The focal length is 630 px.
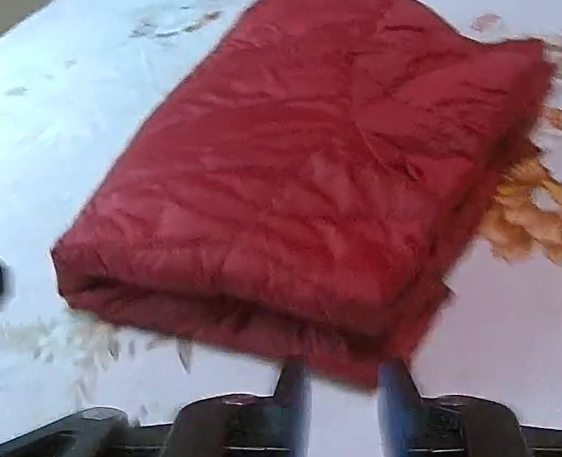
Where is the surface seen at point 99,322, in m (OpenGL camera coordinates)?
(-0.109, -0.056, -0.371)

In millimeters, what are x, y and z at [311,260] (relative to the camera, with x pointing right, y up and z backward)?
(13, -14, -284)

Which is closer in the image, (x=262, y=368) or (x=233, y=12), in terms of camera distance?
(x=262, y=368)

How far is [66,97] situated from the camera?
0.64 meters

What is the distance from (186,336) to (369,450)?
120mm

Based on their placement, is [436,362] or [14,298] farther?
[14,298]

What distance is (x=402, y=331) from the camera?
307 millimetres

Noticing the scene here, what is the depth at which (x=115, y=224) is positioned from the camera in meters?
0.34

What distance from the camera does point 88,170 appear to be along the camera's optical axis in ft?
1.69

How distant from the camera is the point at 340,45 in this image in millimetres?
414

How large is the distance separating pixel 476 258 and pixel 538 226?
4.4cm

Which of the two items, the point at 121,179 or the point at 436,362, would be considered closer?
the point at 436,362

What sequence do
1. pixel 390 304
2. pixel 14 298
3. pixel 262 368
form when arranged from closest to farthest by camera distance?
pixel 390 304, pixel 262 368, pixel 14 298

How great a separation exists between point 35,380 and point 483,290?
0.26 meters

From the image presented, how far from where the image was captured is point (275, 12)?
0.49 m

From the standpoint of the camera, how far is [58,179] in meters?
0.51

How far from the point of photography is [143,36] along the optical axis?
718 millimetres

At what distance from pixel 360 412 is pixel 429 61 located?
0.21 meters

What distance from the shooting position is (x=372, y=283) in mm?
271

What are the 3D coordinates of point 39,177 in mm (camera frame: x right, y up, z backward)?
(-209, 43, -528)

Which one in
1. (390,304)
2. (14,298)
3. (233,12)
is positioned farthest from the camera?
(233,12)

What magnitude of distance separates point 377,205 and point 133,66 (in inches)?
17.40

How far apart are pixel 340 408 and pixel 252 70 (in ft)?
0.75
